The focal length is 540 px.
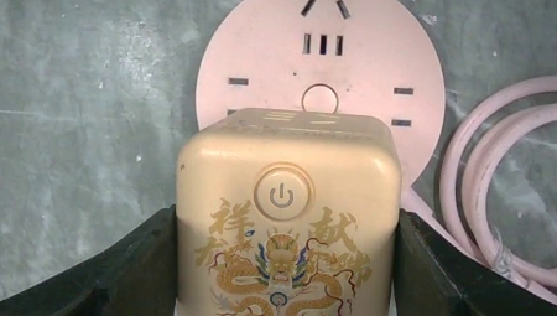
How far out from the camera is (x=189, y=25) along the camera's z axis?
245 mm

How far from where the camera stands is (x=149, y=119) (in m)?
0.252

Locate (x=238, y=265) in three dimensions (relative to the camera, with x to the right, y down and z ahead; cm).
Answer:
(-1.0, 2.7, 13.6)

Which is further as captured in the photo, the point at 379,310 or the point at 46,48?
the point at 46,48

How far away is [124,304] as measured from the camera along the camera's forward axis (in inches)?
3.83

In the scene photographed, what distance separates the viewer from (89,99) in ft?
0.829

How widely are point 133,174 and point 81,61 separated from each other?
5.6 centimetres

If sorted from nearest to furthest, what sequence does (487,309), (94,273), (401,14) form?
(487,309)
(94,273)
(401,14)

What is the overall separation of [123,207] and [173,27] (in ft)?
0.284

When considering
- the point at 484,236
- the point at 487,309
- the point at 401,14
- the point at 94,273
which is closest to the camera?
the point at 487,309

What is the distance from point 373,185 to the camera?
0.418ft

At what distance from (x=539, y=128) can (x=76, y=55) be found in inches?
8.44

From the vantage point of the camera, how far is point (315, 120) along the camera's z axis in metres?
0.154

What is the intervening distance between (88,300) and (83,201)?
18.3 cm

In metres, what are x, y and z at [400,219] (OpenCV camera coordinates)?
(0.030, 0.015, 0.132)

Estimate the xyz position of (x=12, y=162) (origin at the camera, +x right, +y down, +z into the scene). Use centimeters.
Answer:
(-12.4, 0.2, 25.9)

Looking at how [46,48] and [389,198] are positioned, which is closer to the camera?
[389,198]

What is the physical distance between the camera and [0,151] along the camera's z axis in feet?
0.850

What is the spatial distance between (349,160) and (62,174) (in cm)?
17.6

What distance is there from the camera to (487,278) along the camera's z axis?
0.092 m

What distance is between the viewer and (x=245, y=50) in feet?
0.705

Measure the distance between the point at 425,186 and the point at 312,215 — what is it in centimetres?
12.9
